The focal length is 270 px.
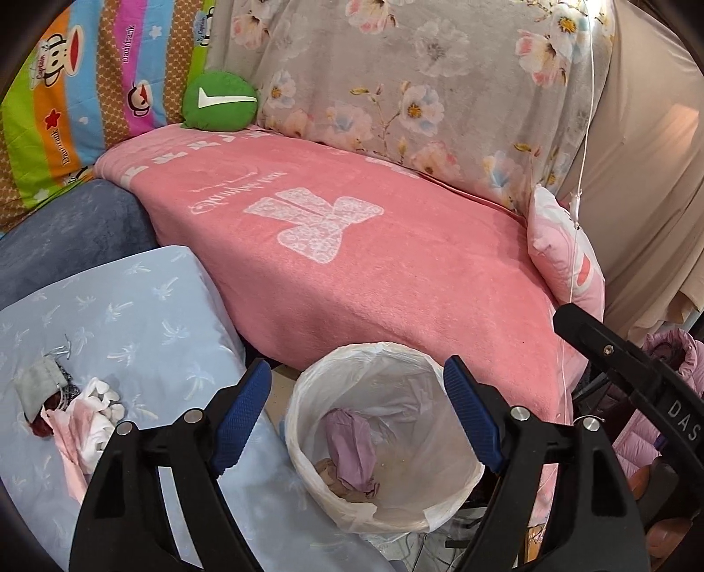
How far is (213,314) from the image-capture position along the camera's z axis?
355mm

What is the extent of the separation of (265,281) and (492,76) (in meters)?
0.860

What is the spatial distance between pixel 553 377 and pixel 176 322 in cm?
61.0

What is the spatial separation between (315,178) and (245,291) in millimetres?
371

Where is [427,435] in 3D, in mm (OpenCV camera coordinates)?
(113, 240, 384)

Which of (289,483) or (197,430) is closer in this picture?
(197,430)

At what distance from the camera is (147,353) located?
0.269 meters

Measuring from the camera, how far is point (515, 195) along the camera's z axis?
0.780m

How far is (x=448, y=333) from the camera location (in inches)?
14.99

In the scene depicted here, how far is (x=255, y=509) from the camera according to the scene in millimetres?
185

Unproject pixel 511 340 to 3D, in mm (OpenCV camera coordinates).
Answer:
(260, 90, 399)

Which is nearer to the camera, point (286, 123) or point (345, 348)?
point (345, 348)

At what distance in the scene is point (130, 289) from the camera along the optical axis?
32.6 cm

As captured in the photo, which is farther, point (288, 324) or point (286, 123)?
point (286, 123)

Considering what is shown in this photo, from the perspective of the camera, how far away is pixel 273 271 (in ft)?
1.358

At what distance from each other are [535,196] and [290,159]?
2.474ft

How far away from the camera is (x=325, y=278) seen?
1.323ft
